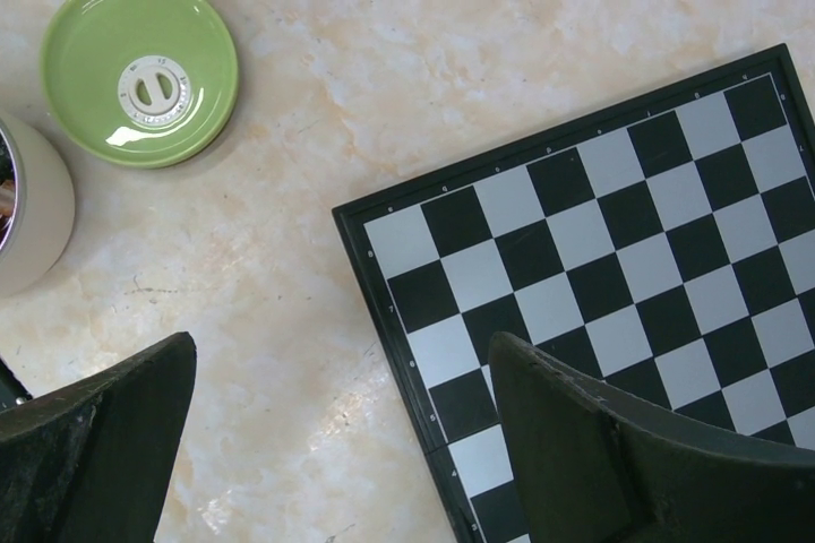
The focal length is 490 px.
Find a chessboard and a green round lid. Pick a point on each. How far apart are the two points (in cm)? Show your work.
Chessboard: at (611, 226), depth ≈ 30.6 cm
Green round lid: at (139, 79), depth ≈ 29.3 cm
Difference in the image plane ≈ 30.4 cm
Depth difference = 30.6 - 29.3 = 1.3 cm
Straight-line distance = √(difference in the image plane² + depth difference²) = √(30.4² + 1.3²) = 30.4 cm
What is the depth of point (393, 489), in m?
0.316
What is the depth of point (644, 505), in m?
0.071
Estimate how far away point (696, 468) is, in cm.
6.1
